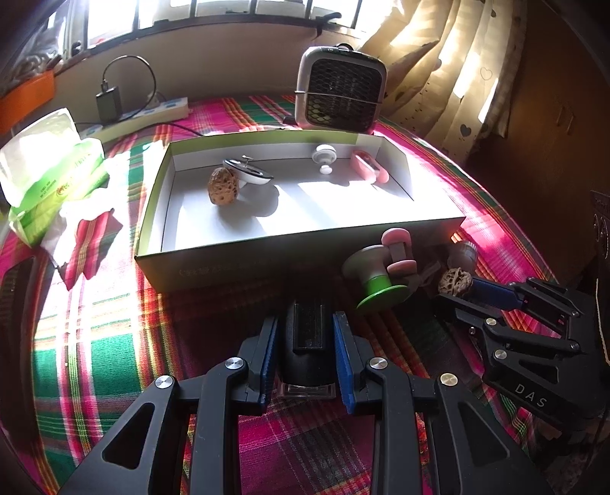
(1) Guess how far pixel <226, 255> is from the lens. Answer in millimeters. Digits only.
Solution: 113
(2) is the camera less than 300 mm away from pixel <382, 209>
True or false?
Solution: true
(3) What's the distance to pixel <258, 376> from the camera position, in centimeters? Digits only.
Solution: 7.3
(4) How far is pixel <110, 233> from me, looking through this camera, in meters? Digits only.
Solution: 0.145
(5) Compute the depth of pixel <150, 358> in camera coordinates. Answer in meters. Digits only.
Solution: 0.101
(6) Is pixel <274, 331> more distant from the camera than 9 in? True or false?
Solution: false
